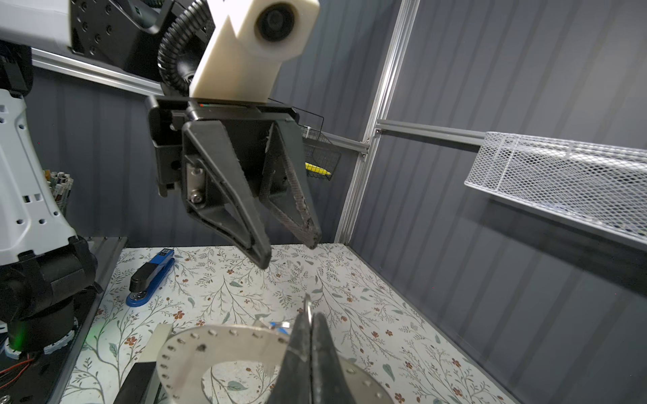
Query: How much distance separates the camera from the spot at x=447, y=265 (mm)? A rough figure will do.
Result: 615
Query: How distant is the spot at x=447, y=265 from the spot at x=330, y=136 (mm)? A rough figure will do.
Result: 504
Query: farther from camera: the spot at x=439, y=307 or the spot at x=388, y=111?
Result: spot at x=388, y=111
